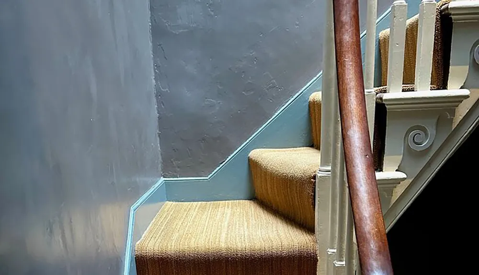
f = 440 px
### How far away does the carpeted stair step at <287, 181> sit from the point where this was shot? Use mm.
1417 millimetres

### Along the viewing direction, how far away is the staircase molding at <423, 99>? Use mm.
1147 millimetres

### Distance from camera to point <430, 159> minus distance to point <53, 209>: what is it? Use mm.
263 millimetres

### Please determine how far apart the carpeted stair step at <287, 181> and the staircase molding at <423, 99> are. Use mm.
483 millimetres

### depth of point <27, 148>
Use mm.
861 millimetres

### Check: point <51, 212> nearer than 2000 millimetres to camera?
Yes

